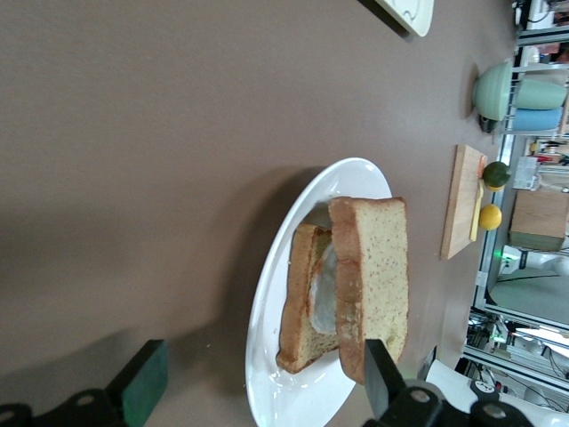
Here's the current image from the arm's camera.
[INFO] shift to point the jaws at the white plate at (x=307, y=398): Right: 0.026m, down: 0.096m.
[INFO] viewer distance to the white plate at (x=307, y=398): 0.282m.
